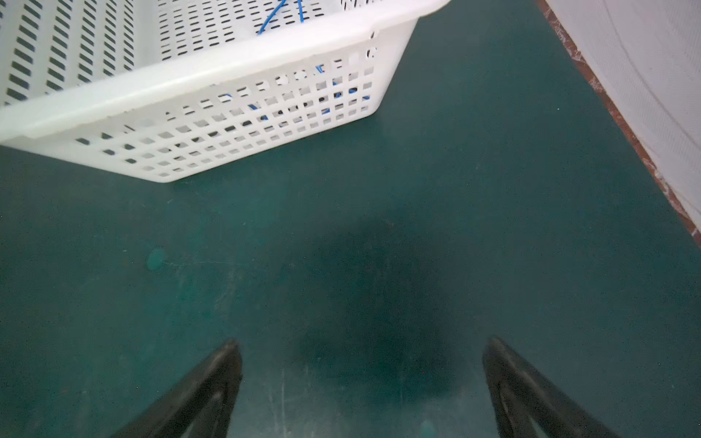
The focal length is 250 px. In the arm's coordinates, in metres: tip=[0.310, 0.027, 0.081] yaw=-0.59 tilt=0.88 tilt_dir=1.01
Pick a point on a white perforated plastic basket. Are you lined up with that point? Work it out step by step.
White perforated plastic basket: pixel (152, 90)
Where the gripper would land if lowered vertically: (363, 341)
Error right in the picture ≈ -0.078 m
Error up in the picture ≈ 0.087 m
Picture right, in the arm's axes = (cos(yaw), sin(yaw)) = (cos(-0.59), sin(-0.59)) = (0.831, -0.556)
Picture up, in the arm's axes = (-sin(yaw), cos(yaw)) = (0.556, 0.831)
Move = error right × picture right + error up × picture up = -0.078 × (0.831, -0.556) + 0.087 × (0.556, 0.831) = (-0.016, 0.116) m
Goal = tip + move = (0.310, 0.027) + (-0.016, 0.116) = (0.294, 0.143) m
Length of the move = √((-0.016)² + 0.116²) = 0.117 m
Lined up (within 0.02 m)? 0.117 ≥ 0.02, so no
